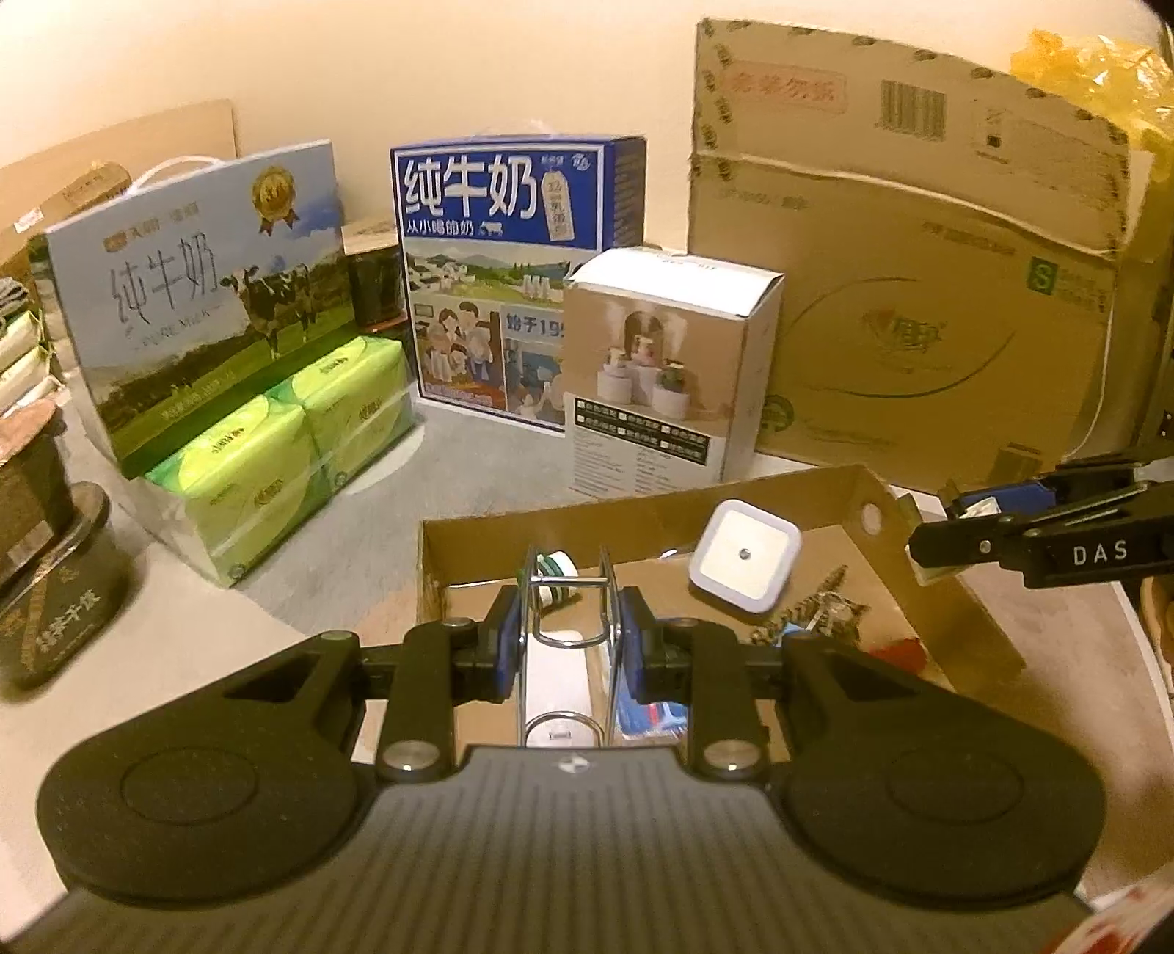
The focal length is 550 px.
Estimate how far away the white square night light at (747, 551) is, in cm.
36.7
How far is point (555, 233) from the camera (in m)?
0.43
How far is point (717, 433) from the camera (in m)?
0.36
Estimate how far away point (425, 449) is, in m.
0.51
